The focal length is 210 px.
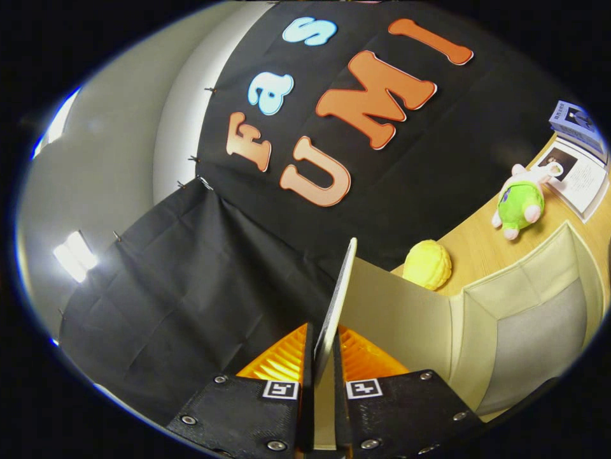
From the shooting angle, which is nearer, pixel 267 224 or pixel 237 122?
pixel 237 122

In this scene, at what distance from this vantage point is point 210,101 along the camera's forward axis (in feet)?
2.82

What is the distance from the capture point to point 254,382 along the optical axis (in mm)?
63

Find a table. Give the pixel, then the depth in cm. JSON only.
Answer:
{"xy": [482, 249], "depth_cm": 41.3}

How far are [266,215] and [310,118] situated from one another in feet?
2.09

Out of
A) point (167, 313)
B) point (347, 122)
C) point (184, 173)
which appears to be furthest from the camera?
point (184, 173)

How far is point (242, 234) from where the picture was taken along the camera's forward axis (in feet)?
3.71

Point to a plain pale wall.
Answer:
(107, 159)

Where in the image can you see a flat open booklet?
(578,175)

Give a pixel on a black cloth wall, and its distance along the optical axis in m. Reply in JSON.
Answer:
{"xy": [196, 287], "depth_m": 0.889}

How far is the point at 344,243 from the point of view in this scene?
97.9 cm

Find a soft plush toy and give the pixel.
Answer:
(519,200)

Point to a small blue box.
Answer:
(575,124)

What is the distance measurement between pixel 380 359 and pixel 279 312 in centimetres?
93.1

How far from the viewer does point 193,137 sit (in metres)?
1.10

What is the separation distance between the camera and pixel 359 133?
0.64 m

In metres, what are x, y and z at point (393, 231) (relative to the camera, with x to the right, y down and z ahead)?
(0.362, 0.008, 0.807)

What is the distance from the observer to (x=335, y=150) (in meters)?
0.72

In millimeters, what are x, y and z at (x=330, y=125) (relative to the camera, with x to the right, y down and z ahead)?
(81, -435, 674)

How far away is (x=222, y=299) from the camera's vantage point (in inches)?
34.98

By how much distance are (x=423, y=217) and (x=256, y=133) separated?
2.711ft

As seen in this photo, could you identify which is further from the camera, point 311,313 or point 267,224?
point 267,224

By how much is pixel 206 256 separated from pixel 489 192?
1.29m
